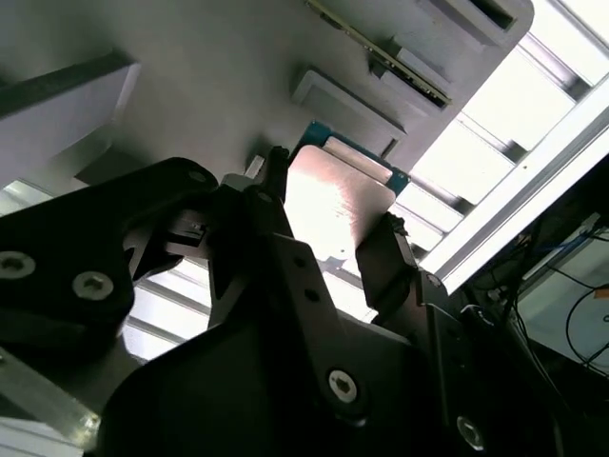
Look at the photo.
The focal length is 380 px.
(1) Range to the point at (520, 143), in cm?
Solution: 20.1 centimeters
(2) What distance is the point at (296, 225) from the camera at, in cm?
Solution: 14.8 centimeters
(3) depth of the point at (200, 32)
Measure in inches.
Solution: 6.6 inches
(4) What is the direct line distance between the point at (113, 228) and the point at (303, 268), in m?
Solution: 0.041 meters
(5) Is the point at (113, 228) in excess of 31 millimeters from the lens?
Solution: yes
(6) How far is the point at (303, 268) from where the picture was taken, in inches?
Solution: 3.4 inches
